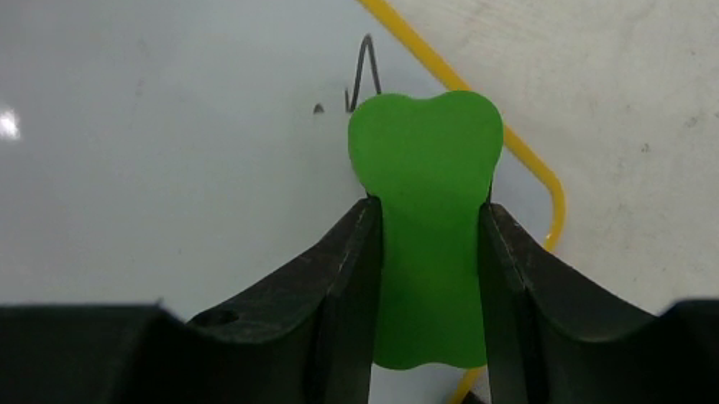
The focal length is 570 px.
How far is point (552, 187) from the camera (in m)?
0.25
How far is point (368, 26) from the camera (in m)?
0.17
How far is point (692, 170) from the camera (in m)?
0.26
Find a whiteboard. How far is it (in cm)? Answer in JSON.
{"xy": [164, 39], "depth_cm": 14.7}
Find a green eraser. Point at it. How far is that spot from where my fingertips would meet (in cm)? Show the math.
Where the fingertips would meet: at (420, 206), depth ≈ 14.9 cm
Green eraser: at (426, 154), depth ≈ 14.1 cm
Forward = object depth − fingertip depth = 14.1 − 14.9 = -0.8 cm
Right of the fingertips ≈ 0.2 cm
Down from the fingertips ≈ -1.4 cm
Straight-line distance = √(forward² + right² + down²) = √((-0.8)² + 0.2² + (-1.4)²) = 1.6 cm
